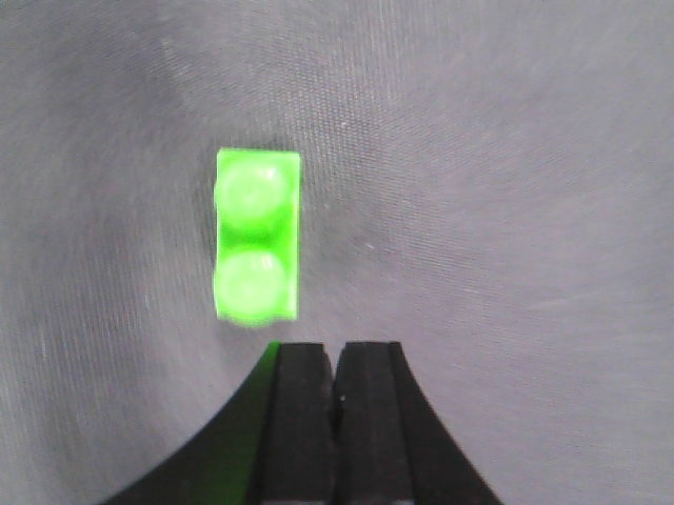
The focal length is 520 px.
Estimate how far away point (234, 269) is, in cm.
19.6
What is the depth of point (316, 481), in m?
0.072
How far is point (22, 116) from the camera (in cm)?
21.7
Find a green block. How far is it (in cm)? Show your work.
Pixel: (258, 181)
Endpoints: (217, 236), (298, 238)
Size in pixels = sqrt((298 - 217)^2 + (238 - 236)^2) = 81 px
True size: about 3.2 cm
Distance = focal length * true size / size in pixels = 520 * 3.2 / 81 = 20.5 cm
